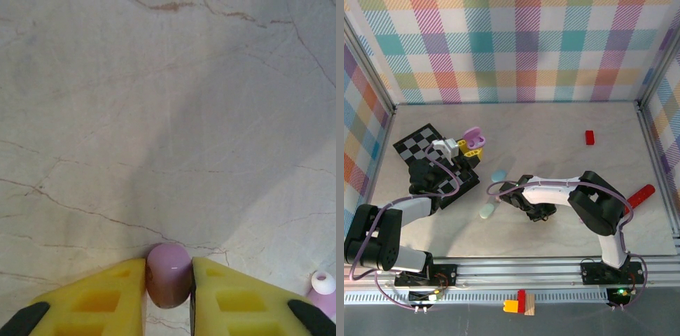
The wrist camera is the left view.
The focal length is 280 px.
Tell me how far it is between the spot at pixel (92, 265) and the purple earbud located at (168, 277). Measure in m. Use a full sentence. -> The actual distance between the spot at pixel (92, 265) and the purple earbud located at (168, 277) is close to 0.023 m.
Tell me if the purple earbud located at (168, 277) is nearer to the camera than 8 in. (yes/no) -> yes
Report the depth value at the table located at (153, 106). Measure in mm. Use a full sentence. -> In this image, the depth of the table located at (153, 106) is roughly 75 mm.
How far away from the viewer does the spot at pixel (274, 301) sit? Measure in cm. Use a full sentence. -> The z-distance from the camera to the spot at pixel (274, 301) is 6.3 cm.
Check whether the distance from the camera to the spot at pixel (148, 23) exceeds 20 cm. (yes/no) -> no
